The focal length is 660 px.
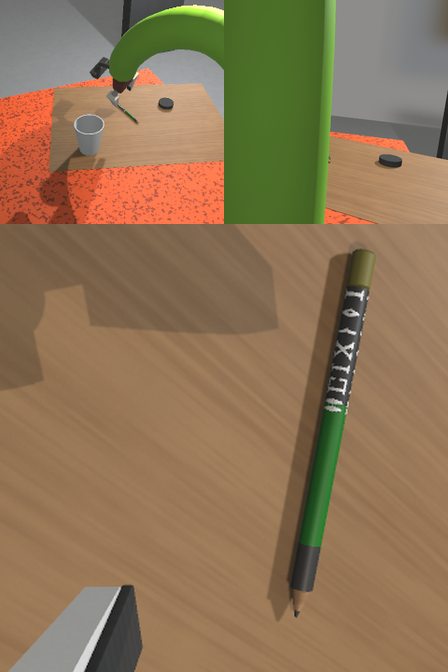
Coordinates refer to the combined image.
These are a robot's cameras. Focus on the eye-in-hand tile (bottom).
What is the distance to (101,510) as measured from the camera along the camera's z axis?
0.728 ft

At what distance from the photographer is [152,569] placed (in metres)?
0.229

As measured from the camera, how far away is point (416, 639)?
26.9 centimetres

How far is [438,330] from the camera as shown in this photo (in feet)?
0.833

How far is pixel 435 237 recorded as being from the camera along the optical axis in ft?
0.816

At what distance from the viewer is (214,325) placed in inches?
8.89

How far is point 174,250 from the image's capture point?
219 millimetres

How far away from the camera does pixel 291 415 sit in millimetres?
239

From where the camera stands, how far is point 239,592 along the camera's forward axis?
0.241 meters
